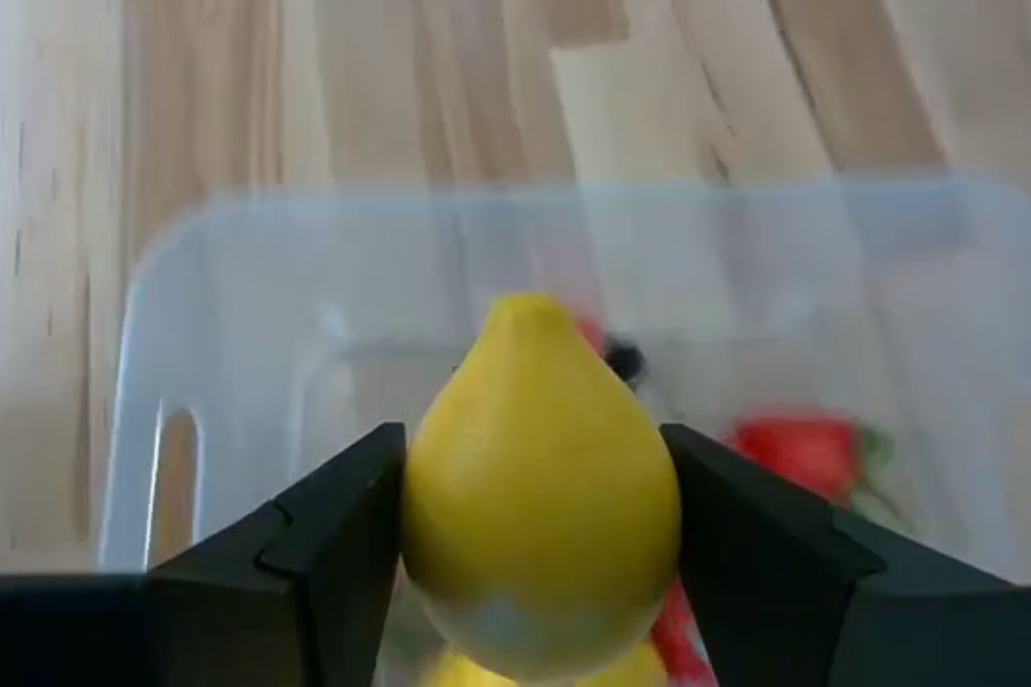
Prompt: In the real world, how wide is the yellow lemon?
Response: 4 centimeters

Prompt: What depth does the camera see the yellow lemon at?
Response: 8 centimeters

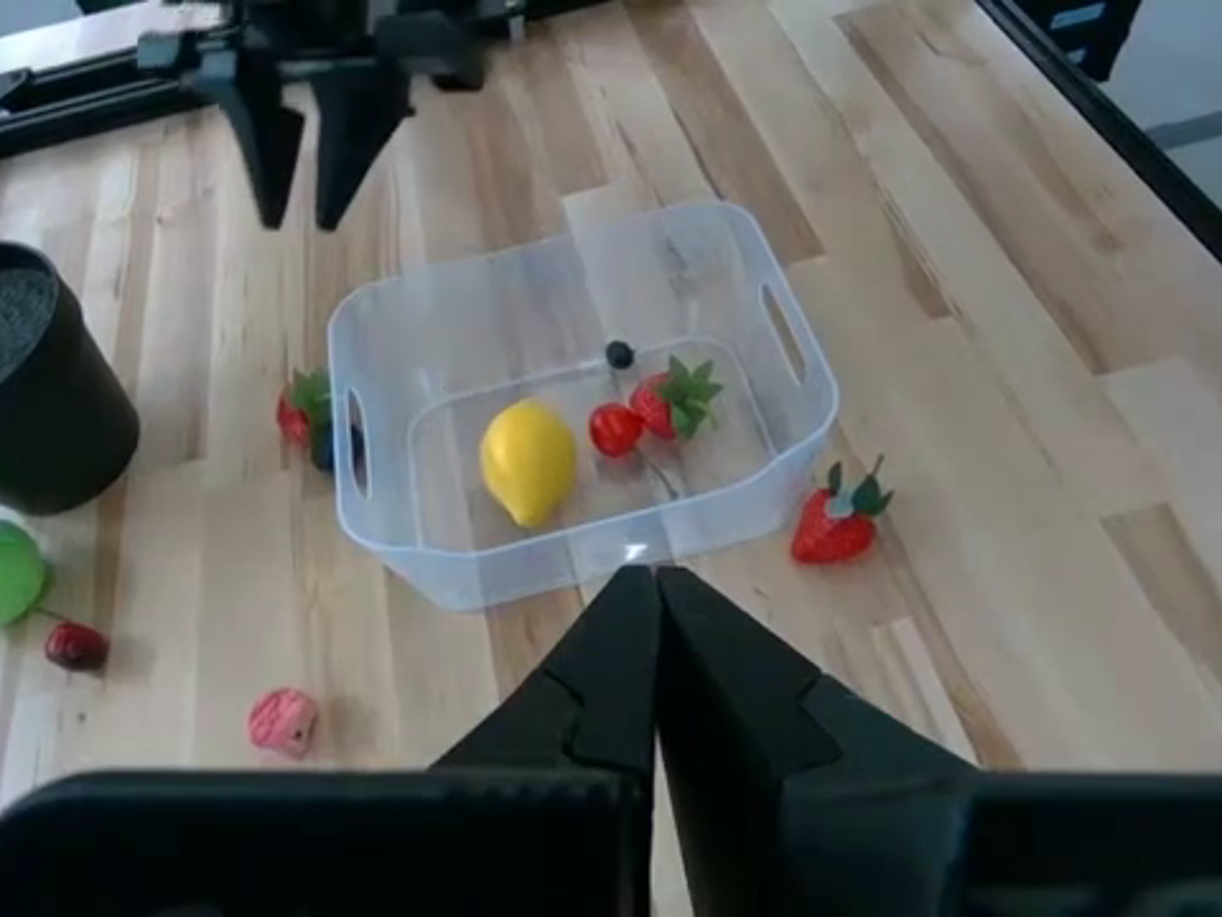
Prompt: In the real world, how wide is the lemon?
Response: 5 centimeters

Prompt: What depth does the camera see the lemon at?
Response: 36 centimeters

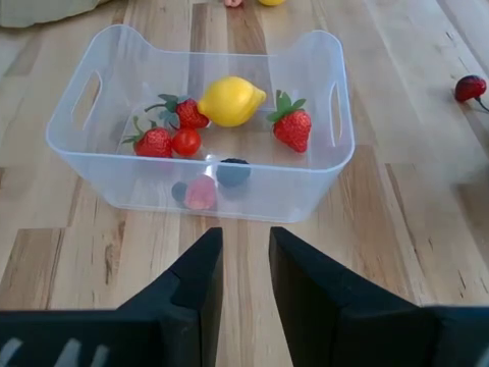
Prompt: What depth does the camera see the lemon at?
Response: 28 centimeters

